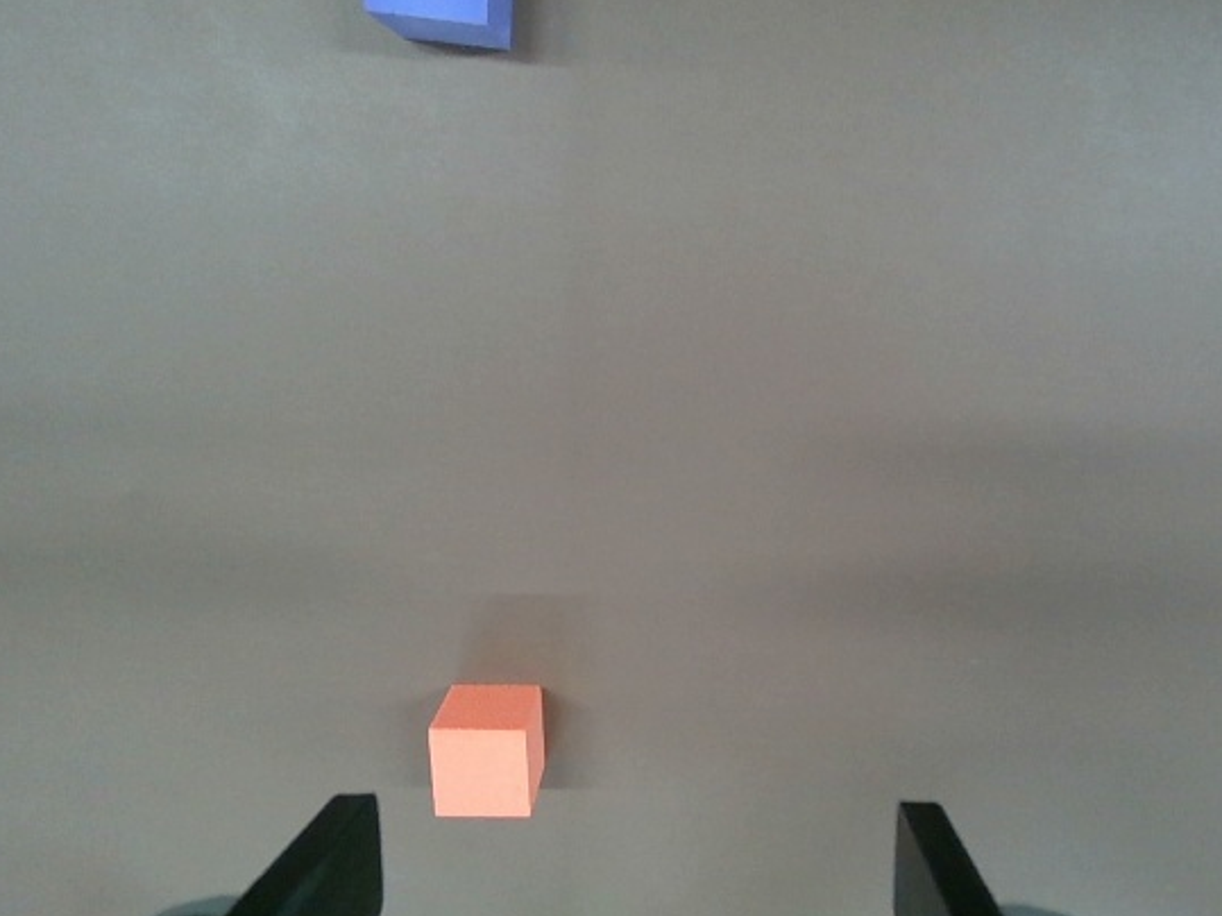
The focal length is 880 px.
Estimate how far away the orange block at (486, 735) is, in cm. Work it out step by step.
Actual size ≈ 8.3 cm
Endpoints: (486, 685), (486, 817)
Size in the image = 817 − 685 = 132 px
Depth = focal length × actual size / size in the image = 880 × 8.3 / 132 = 55.3 cm
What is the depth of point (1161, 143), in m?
0.503
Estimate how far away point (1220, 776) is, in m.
0.623
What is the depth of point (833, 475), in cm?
55.4
